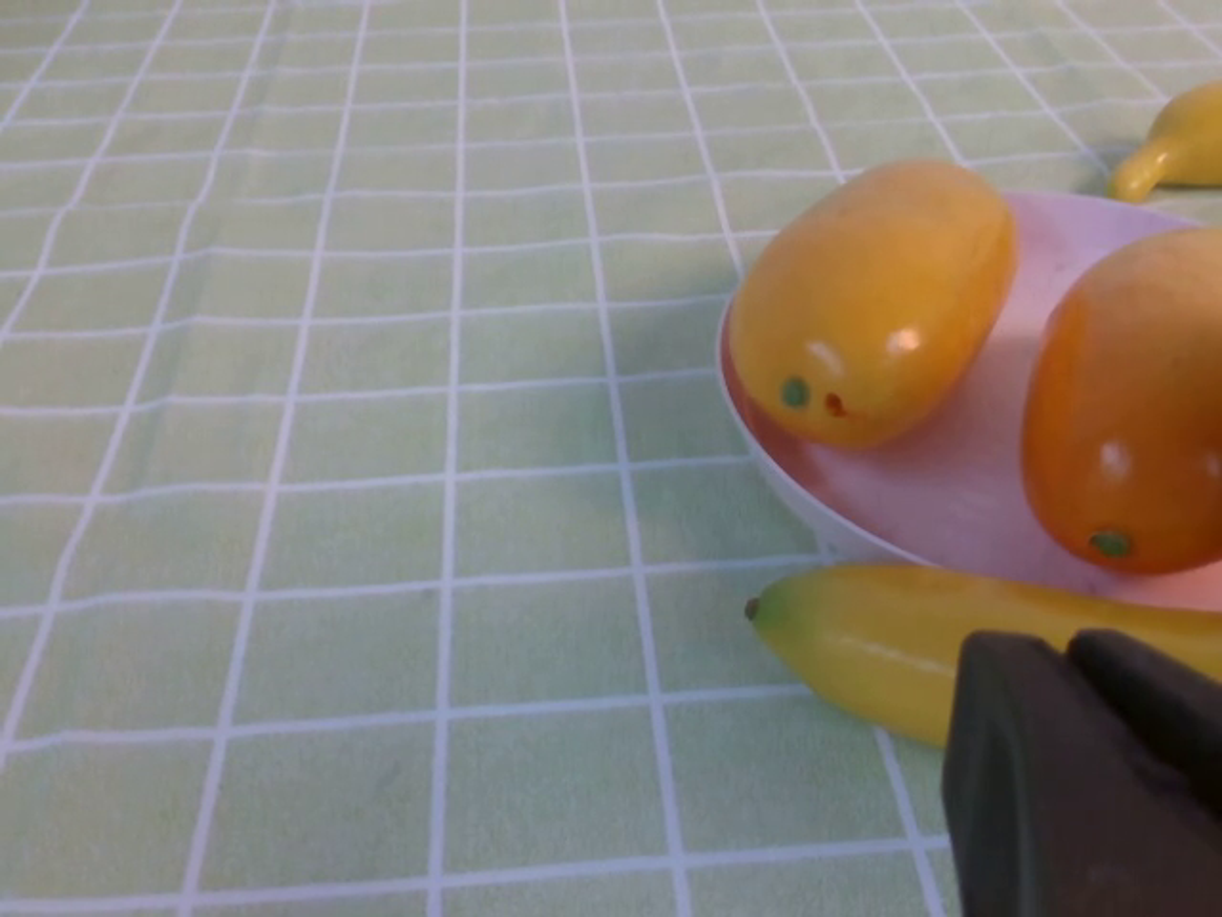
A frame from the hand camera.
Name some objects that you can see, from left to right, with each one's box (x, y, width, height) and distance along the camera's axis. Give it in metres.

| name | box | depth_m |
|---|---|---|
| pink plate | [718, 193, 504, 418] | 0.299 |
| orange mango | [727, 159, 291, 290] | 0.267 |
| yellow banana | [747, 564, 475, 183] | 0.232 |
| orange mango | [1022, 227, 200, 348] | 0.240 |
| yellow banana | [1109, 80, 113, 123] | 0.408 |

